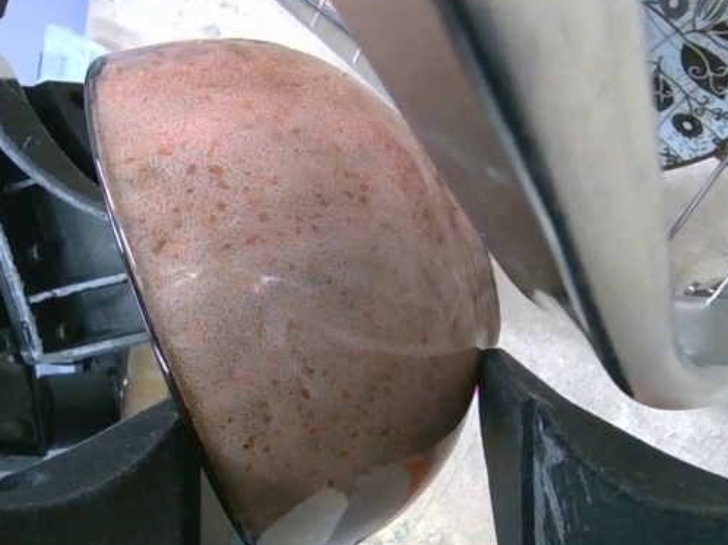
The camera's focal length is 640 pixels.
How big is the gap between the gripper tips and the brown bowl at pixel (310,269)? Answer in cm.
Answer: Approximately 5.3 cm
